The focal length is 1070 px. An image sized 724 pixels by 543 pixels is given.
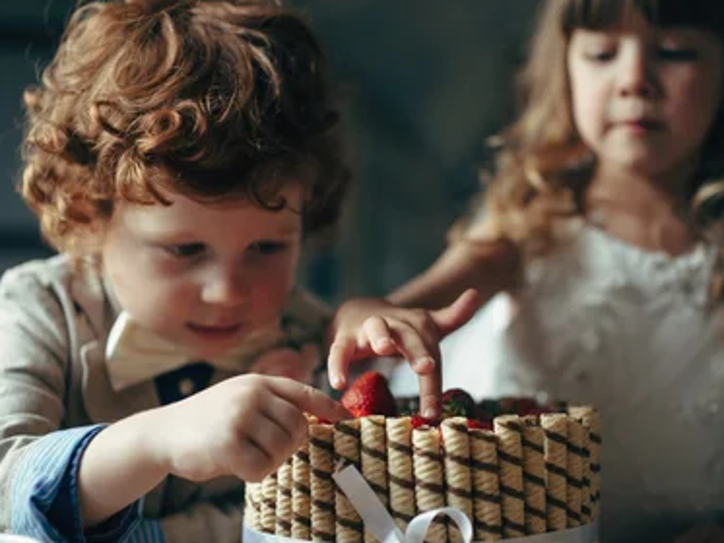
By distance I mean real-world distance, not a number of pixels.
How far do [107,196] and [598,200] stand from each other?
545 millimetres

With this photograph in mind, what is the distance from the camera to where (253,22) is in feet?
3.03

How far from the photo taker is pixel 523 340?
3.73 ft

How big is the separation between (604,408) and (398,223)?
8.76 ft

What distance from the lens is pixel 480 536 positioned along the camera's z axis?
66 centimetres

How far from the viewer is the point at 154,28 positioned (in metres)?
0.90

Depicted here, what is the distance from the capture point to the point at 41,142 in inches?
35.3

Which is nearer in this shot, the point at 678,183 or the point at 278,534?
the point at 278,534

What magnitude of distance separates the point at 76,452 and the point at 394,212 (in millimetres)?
3077

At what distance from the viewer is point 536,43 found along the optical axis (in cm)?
122

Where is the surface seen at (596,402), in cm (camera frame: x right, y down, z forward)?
(24, 14, 110)

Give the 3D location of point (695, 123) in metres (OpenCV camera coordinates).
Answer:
(0.33, -0.15, 1.06)

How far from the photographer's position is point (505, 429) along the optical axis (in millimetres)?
674

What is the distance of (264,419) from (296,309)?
398 mm

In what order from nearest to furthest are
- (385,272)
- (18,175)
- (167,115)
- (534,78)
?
1. (167,115)
2. (18,175)
3. (534,78)
4. (385,272)

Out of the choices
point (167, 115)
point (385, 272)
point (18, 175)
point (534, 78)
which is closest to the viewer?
point (167, 115)

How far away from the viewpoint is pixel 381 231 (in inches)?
148

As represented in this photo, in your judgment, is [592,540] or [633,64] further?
[633,64]

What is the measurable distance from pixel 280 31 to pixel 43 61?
11.6 inches

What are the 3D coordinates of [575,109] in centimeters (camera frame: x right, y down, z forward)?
(22, -17, 110)

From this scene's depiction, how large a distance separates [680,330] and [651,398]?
0.08 meters

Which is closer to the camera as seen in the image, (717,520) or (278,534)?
(278,534)

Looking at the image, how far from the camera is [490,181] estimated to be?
1.26 m
